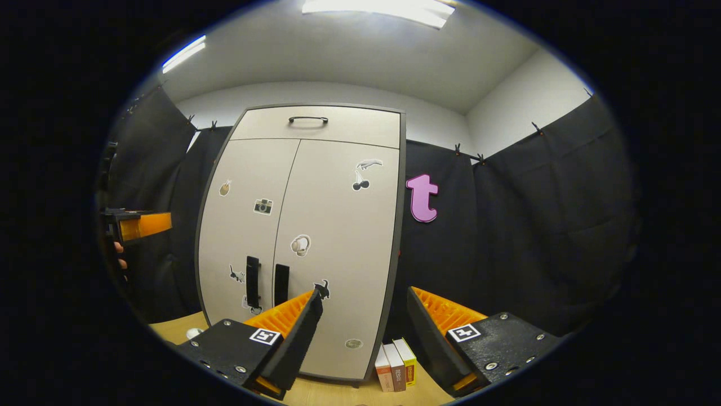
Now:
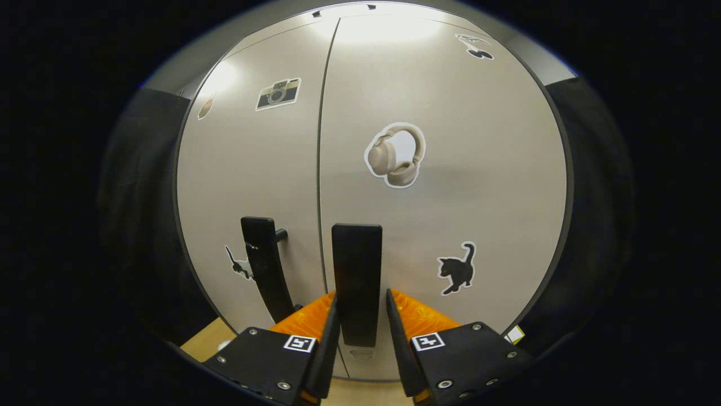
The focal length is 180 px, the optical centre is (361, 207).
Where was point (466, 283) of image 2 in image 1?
[326, 296]
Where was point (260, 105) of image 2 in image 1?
[255, 209]
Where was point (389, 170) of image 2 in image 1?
[297, 250]
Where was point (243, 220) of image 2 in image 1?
[248, 256]
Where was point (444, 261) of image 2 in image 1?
[314, 284]
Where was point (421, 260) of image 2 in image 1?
[305, 282]
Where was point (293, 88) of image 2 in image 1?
[269, 206]
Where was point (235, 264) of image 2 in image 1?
[232, 273]
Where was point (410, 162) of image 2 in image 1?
[304, 249]
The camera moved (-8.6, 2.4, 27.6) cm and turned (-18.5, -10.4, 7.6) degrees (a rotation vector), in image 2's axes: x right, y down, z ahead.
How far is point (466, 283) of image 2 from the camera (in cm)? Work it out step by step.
In image 1: (326, 296)
Lens distortion: too large to triangulate
Estimated depth ≈ 13.6 cm
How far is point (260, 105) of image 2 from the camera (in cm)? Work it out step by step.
In image 1: (255, 209)
Lens distortion: too large to triangulate
Estimated depth ≈ 13.7 cm
